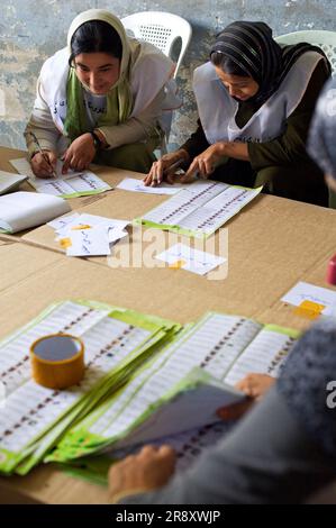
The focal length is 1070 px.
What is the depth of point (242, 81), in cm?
261.7
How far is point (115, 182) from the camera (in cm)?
258.2
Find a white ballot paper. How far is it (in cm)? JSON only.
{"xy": [62, 181], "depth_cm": 259.9}
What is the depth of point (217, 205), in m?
2.448
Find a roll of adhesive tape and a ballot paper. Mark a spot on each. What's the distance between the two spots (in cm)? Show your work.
Roll of adhesive tape: at (57, 361), depth ≈ 178.3 cm
Ballot paper: at (172, 382), depth ≈ 178.1 cm
Gap across the image ≈ 19.5 cm
Depth gap = 178.3 - 178.1 = 0.2 cm
Straight-line distance = sqrt(gap across the image^2 + depth gap^2) = sqrt(19.5^2 + 0.2^2) = 19.5 cm
